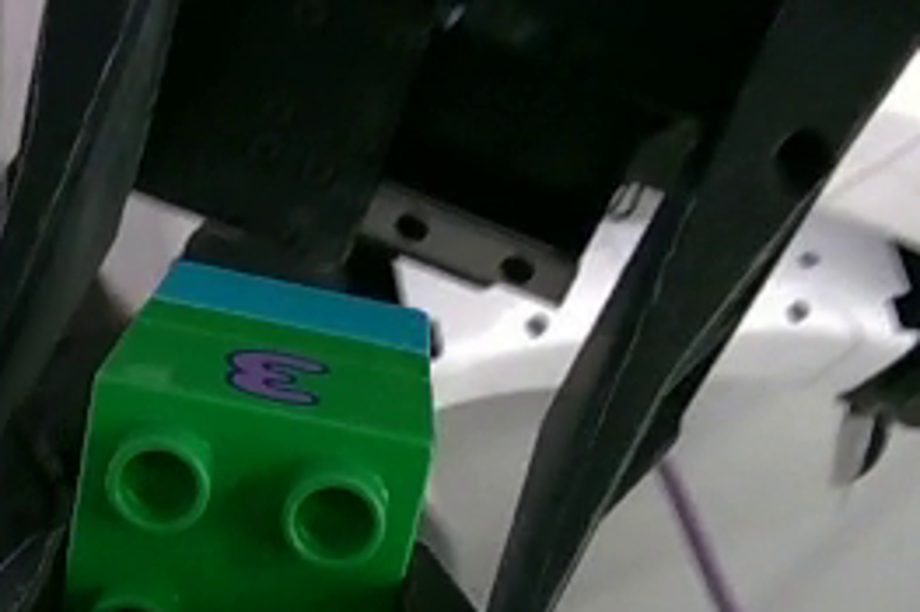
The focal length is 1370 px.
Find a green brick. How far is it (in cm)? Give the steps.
Location: (246, 522)
Opposite edges: (83, 482), (409, 547)
Apparent size = sqrt((409 - 83)^2 + (547 - 482)^2) = 332 px
Physical size ≈ 2.9 cm
Depth = focal length * physical size / apparent size = 1370 * 2.9 / 332 = 12.0 cm
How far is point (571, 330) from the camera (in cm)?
45.7
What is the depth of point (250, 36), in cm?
21.4
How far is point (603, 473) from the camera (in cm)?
17.8
